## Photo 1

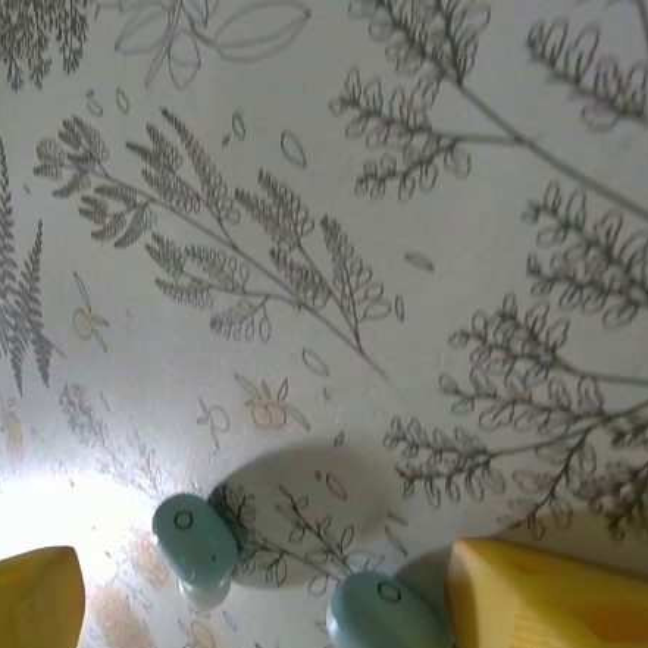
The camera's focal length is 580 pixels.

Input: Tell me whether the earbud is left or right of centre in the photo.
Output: left
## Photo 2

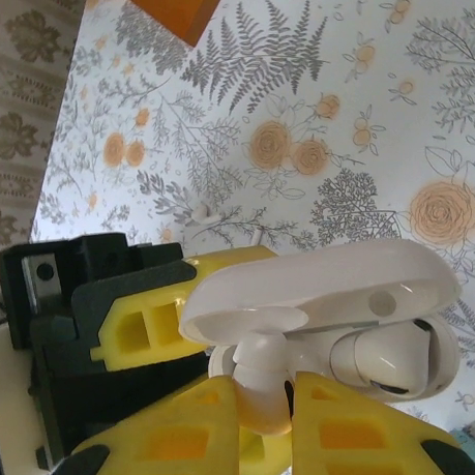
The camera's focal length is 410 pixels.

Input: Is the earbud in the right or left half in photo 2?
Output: right
